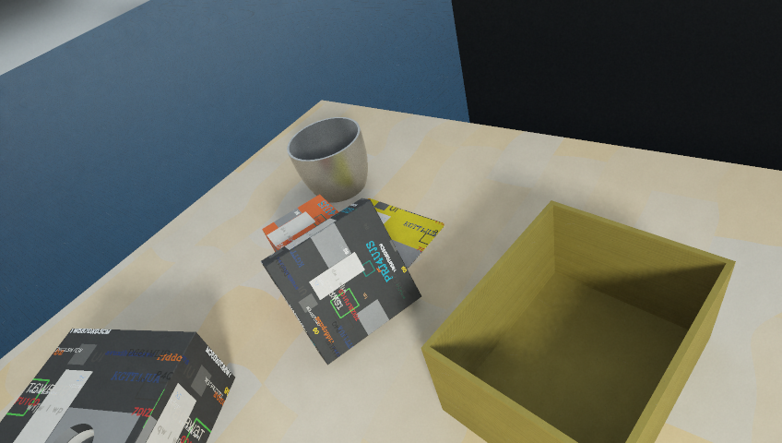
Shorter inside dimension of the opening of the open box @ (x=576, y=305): 9 cm
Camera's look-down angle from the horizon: 41 deg
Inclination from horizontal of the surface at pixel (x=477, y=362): 89 deg
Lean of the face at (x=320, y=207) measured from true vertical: 90 deg
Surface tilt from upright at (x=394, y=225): 90 deg
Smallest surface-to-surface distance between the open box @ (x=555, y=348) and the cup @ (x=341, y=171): 19 cm
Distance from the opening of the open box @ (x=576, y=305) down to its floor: 6 cm
